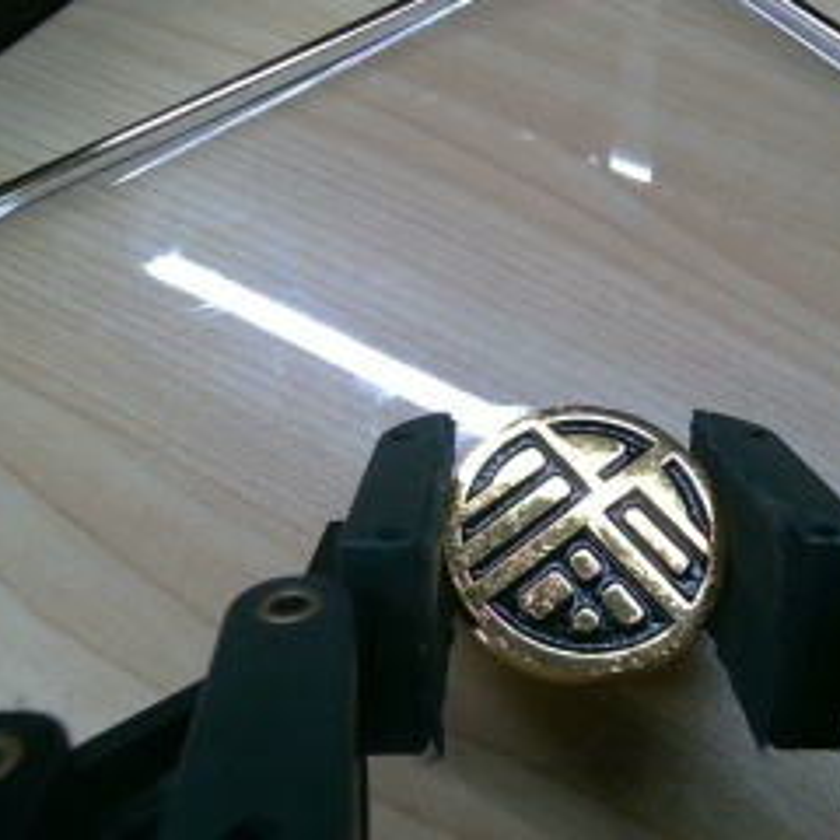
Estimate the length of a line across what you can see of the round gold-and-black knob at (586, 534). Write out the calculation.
Actual size ≈ 3.0 cm
Edge pixels: (586, 407), (586, 680)
Size in the image = 680 - 407 = 273 px
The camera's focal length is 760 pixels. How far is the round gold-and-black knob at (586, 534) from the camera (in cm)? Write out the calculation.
Depth = focal length * actual size / size in the image = 760 * 3.0 / 273 = 8.4 cm
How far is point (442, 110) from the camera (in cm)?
16.2
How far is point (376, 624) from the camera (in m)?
0.069
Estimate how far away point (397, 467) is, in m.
0.084
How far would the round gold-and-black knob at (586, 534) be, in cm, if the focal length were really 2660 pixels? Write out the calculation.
Depth = focal length * actual size / size in the image = 2660 * 3.0 / 273 = 29.2 cm
